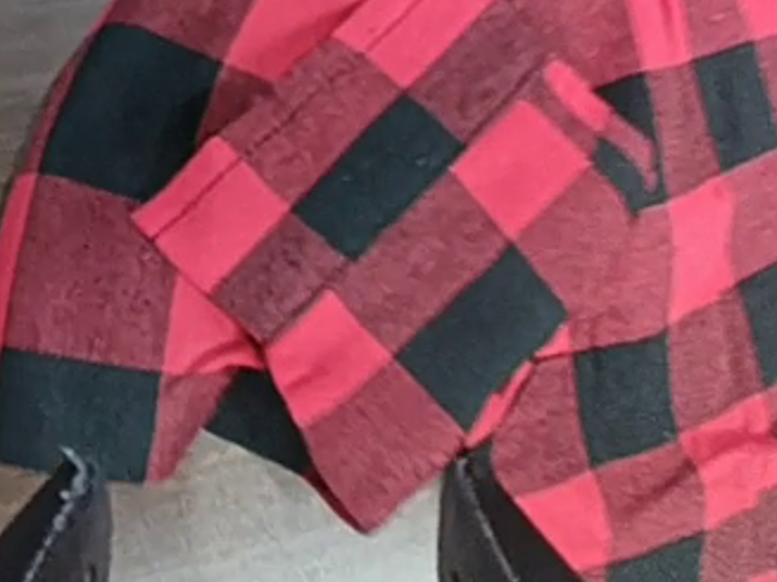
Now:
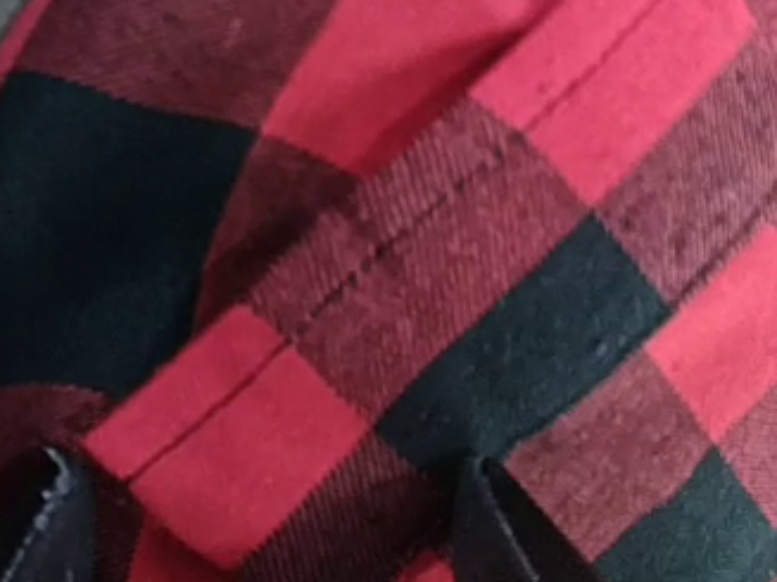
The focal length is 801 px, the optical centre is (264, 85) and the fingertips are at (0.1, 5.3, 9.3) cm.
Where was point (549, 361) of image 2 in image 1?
[390, 172]
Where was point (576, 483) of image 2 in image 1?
[423, 257]
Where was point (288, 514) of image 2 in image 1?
[243, 255]
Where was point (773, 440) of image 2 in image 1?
[555, 244]
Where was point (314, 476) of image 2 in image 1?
[258, 233]
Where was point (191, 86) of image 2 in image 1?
[187, 30]
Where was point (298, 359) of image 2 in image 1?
[247, 168]
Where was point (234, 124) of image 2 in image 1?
[210, 57]
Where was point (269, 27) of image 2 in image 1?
[227, 1]
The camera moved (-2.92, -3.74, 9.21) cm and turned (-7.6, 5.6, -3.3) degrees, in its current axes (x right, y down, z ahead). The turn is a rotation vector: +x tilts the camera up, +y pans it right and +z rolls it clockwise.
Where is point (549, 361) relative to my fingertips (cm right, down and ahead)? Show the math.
Same point in image 1: (390, 172)
Lens distortion: significant, but it mostly cancels in the depth
Without the rotation = (390, 172) rotated by (7.6, -5.6, 3.3) degrees = (308, 70)
Disparity in y = 70 - 361 = -291 px
Pixels from centre = 70 - 85 = -15 px
Depth = (focal length * move down - pixels from centre * move ahead) / disparity = (801 * (-3.74) - (-15) * 9.21) / (-291) = (-2995.74 - (-138.15)) / (-291) = -2857.59 / (-291) = 9.8 cm
Right of the camera ~ 3.8 cm
Down from the camera ~ 3.7 cm
Offset = (right, down, depth) - fingertips = (3.8, 3.7, 9.8) - (0.1, 5.3, 9.3) = (3.7, -1.6, 0.5) cm
Would closing now pinch that exact spot? maybe
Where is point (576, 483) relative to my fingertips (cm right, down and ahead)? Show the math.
Same point in image 1: (423, 257)
Lens distortion: too large to triangulate
Depth ~ 8.9 cm
Right of the camera ~ 4.0 cm
Down from the camera ~ 5.1 cm
Offset = (right, down, depth) - fingertips = (4.0, 5.1, 8.9) - (0.1, 5.3, 9.3) = (3.9, -0.2, -0.4) cm
Would closing now pinch that exact spot? maybe
